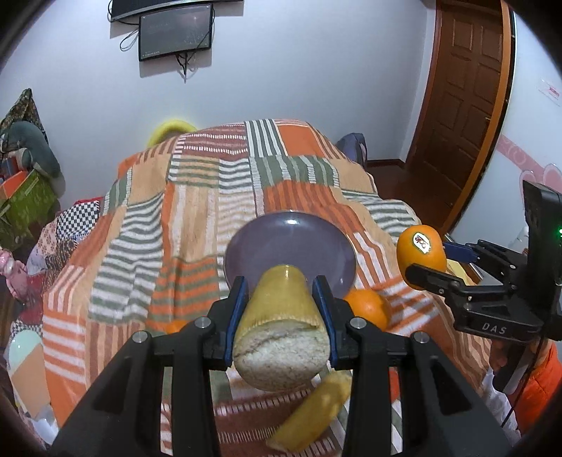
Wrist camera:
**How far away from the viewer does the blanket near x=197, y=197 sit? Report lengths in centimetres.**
41.6cm

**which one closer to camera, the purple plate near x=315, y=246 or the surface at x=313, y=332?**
the surface at x=313, y=332

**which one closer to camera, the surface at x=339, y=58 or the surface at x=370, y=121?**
the surface at x=339, y=58

